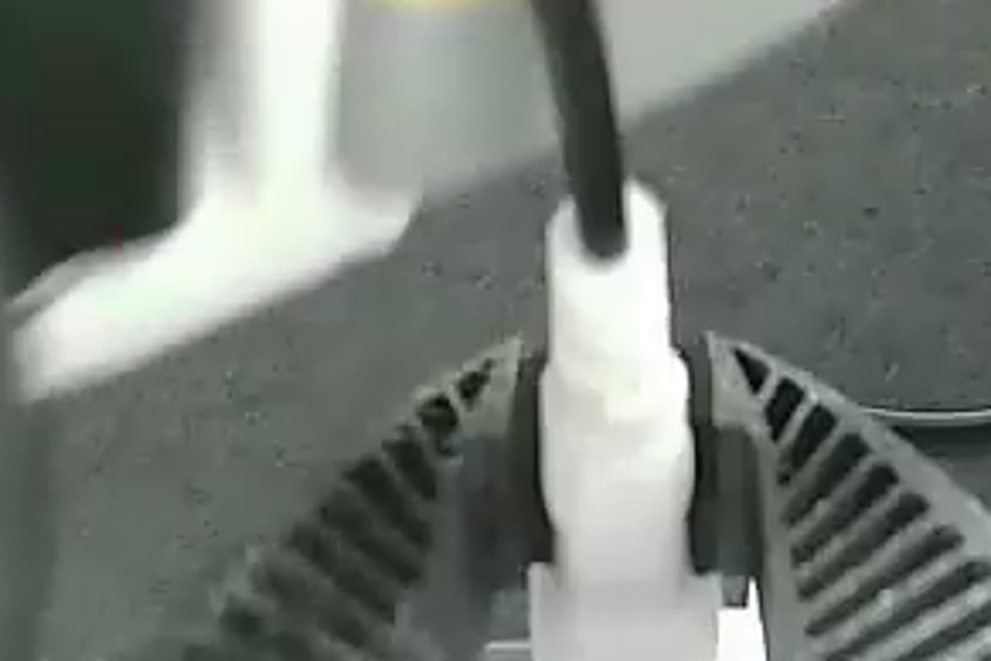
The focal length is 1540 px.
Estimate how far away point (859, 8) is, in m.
0.287
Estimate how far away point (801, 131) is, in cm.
27.1
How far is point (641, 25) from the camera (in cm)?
9.7
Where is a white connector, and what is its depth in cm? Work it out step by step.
Location: (624, 615)
Edge pixels: (543, 451), (693, 451)
Apparent span = 693 − 543 = 150 px
True span ≈ 1.1 cm
Distance = focal length × true span / apparent span = 1540 × 1.1 / 150 = 11.3 cm
